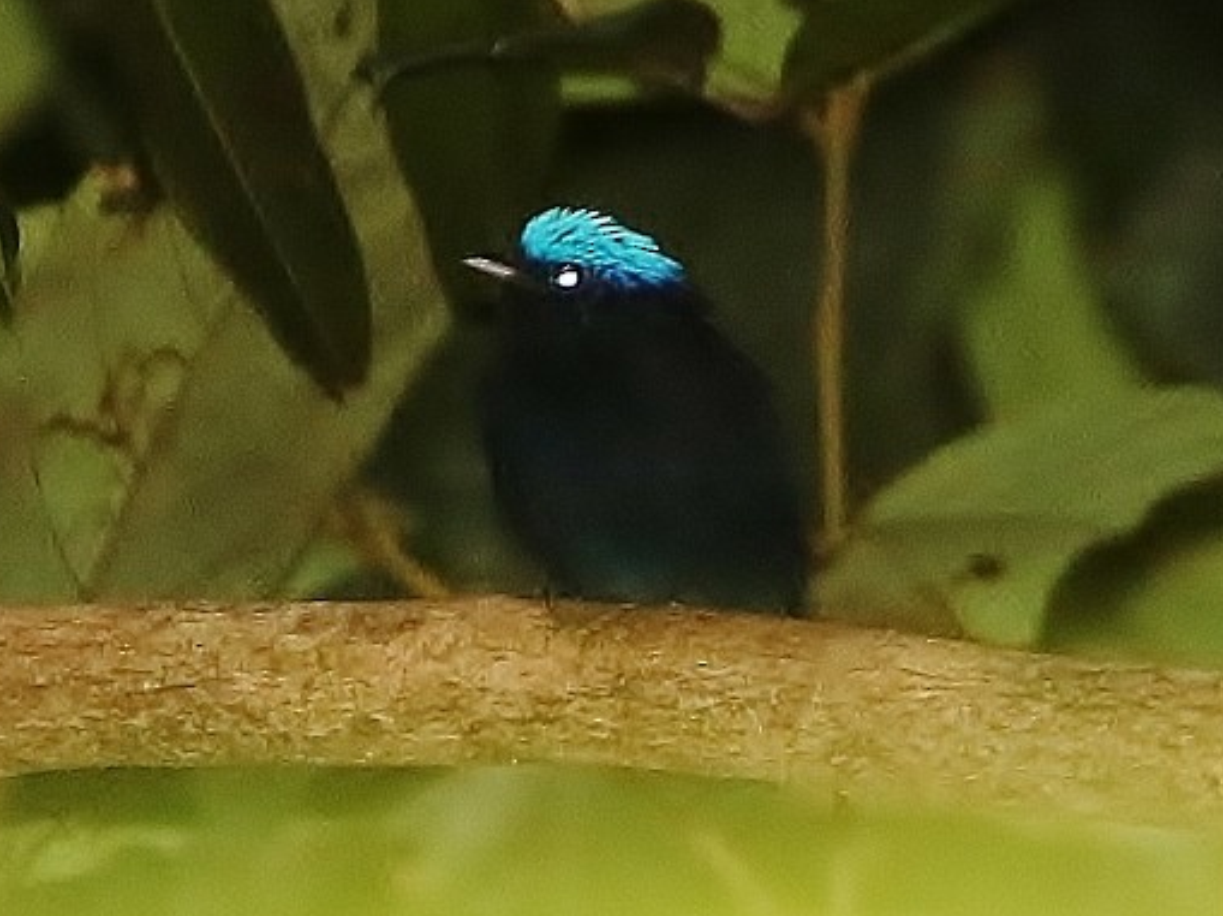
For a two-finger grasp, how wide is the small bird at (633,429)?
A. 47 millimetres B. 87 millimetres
A.
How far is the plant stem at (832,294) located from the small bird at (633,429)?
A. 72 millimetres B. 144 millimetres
A.
